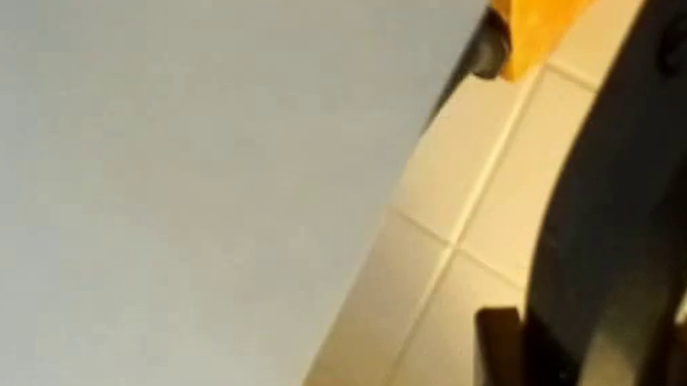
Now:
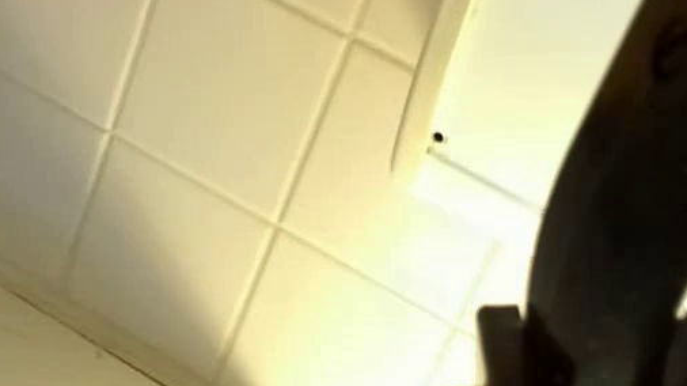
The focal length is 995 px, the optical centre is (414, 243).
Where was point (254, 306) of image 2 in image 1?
out of view
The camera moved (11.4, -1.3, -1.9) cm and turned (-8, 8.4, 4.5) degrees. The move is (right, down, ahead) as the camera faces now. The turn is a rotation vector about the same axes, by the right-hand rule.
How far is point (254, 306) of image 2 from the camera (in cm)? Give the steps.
Match in image 1: out of view, so can't triangulate
Depth by eye ≈ 58.1 cm
